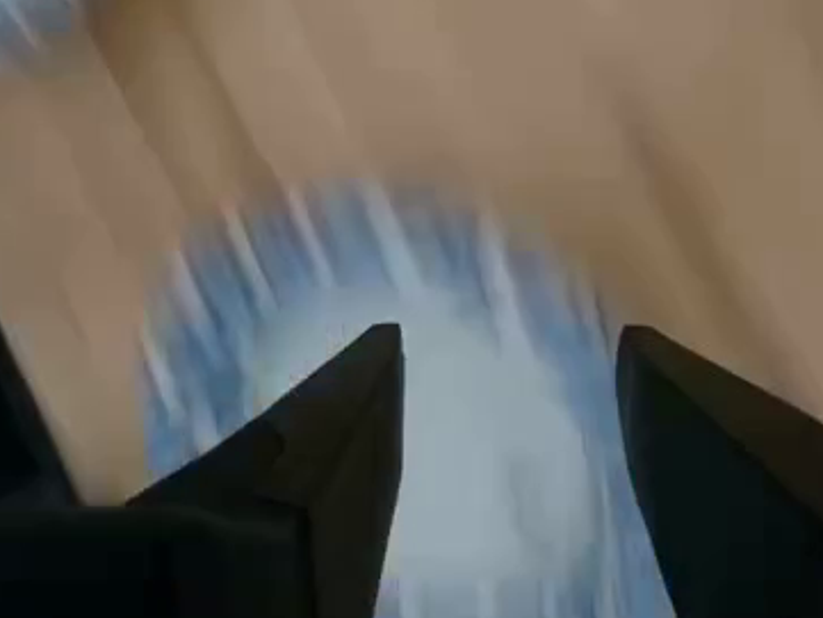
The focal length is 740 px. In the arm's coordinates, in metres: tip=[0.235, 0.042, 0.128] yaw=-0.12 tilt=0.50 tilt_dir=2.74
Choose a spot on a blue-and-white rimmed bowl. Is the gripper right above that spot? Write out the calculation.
Blue-and-white rimmed bowl: pixel (518, 555)
Spot straight below the gripper: (679, 200)
Error right in the picture: about -0.042 m
Error up in the picture: about -0.128 m
Picture right, in the arm's axes = (cos(yaw), sin(yaw)) = (cos(-0.12), sin(-0.12)) = (0.993, -0.120)
Picture up, in the arm's axes = (-sin(yaw), cos(yaw)) = (0.120, 0.993)
Move = error right * picture right + error up * picture up = -0.042 * (0.993, -0.120) + (-0.128) * (0.120, 0.993) = (-0.057, -0.122) m
Goal = tip + move = (0.235, 0.042) + (-0.057, -0.122) = (0.178, -0.080) m
Length of the move = sqrt((-0.057)^2 + (-0.122)^2) = 0.135 m
Lined up (within 0.02 m)? 0.135 >= 0.02, so no
